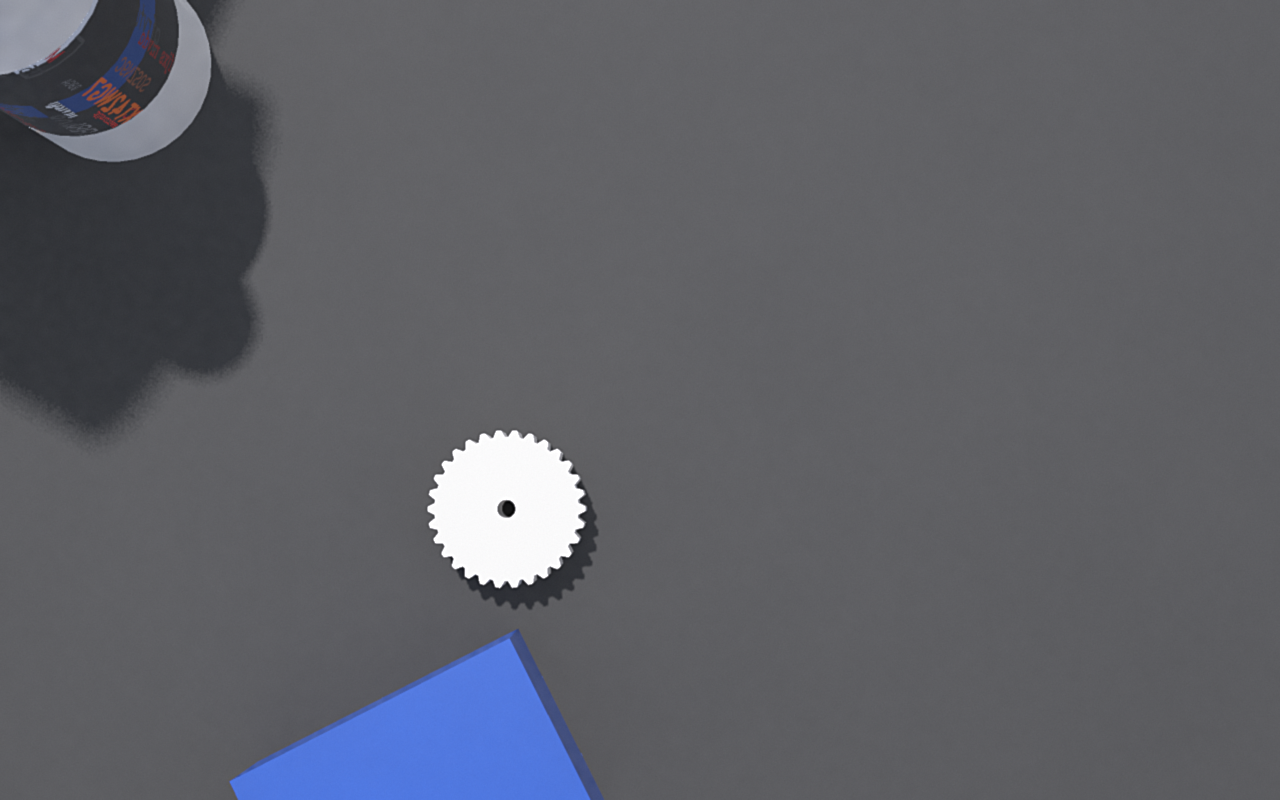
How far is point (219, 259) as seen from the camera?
1.851 feet

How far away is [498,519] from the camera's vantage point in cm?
54.0

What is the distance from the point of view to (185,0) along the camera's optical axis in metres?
0.562

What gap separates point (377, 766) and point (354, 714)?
0.027 meters

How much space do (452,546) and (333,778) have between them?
74 mm

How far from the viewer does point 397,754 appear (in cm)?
51.8

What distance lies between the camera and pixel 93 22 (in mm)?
458

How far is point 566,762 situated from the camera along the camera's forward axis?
1.698ft

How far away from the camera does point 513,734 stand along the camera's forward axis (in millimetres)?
518

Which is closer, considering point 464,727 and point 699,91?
point 464,727

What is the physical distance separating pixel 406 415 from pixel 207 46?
0.424ft

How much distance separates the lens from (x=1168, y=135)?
1.859ft

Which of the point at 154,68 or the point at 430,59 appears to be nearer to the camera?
the point at 154,68

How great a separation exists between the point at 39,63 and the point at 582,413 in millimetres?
191

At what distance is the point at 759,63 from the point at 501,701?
21.0 cm

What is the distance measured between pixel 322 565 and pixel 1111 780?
0.815 feet

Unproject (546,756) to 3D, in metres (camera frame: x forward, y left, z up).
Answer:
(0.518, 0.026, -0.101)

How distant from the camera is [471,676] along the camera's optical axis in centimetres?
51.9

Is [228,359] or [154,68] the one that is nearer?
[154,68]

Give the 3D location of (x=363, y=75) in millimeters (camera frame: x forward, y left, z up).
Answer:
(567, 86, 100)

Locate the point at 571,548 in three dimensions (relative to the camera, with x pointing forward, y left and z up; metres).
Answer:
(0.557, 0.021, -0.045)
